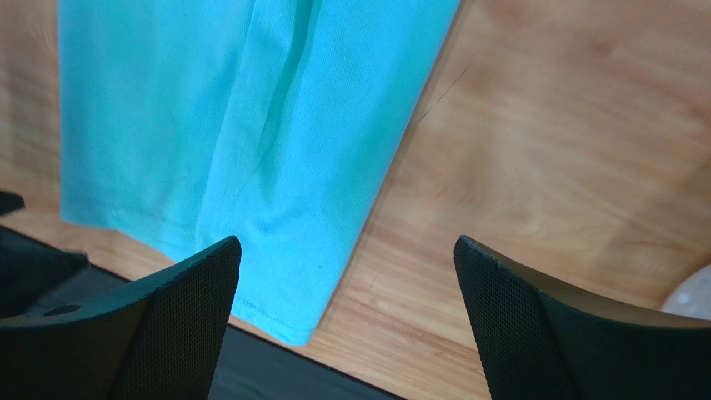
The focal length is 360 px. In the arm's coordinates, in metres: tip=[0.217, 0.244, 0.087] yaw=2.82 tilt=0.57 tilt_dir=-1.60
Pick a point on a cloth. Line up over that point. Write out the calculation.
Cloth: at (238, 101)
Where the gripper would land: (372, 190)
Gap right in the image: about -0.078 m
Gap up in the image: about 0.052 m
Image right, in the arm's axes = (cos(yaw), sin(yaw)) = (cos(2.82), sin(2.82)) = (-0.949, 0.316)
Image up, in the arm's axes = (-sin(yaw), cos(yaw)) = (-0.316, -0.949)
Move = gap right * image right + gap up * image up = -0.078 * (-0.949, 0.316) + 0.052 * (-0.316, -0.949) = (0.058, -0.074) m
New position = tip + move = (0.217, 0.244) + (0.058, -0.074) = (0.275, 0.170) m
Distance to move = sqrt(0.058^2 + (-0.074)^2) = 0.094 m
Lined up already (within 0.02 m)? 0.094 >= 0.02, so no
